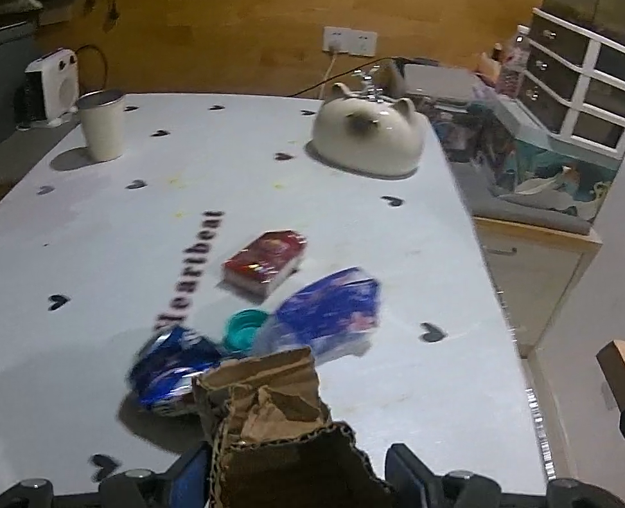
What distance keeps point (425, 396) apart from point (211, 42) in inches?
56.59

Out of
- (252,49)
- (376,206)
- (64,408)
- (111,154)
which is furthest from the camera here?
(252,49)

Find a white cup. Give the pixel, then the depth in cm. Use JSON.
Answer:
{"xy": [103, 127], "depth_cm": 69.0}

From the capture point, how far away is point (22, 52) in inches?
52.17

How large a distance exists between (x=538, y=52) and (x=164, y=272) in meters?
1.115

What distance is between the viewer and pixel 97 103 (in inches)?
26.62

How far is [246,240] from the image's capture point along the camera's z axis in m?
0.571

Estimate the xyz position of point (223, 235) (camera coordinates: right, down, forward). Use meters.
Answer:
(-0.108, -0.024, 0.577)

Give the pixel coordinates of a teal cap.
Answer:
(245, 327)

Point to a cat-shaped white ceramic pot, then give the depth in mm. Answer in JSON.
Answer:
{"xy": [366, 136], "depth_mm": 701}

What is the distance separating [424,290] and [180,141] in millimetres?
507

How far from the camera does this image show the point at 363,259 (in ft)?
1.837

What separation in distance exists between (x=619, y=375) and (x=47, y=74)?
1613 millimetres

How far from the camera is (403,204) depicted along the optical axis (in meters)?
0.673

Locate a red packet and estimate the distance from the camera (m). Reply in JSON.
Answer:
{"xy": [266, 262], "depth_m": 0.497}

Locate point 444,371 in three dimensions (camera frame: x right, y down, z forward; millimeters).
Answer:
(125, 108, 430)

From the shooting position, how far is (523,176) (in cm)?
112.6

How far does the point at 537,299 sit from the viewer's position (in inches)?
51.58

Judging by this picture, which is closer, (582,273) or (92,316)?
(92,316)

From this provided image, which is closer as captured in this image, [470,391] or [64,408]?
[64,408]

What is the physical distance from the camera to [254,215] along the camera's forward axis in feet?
2.024
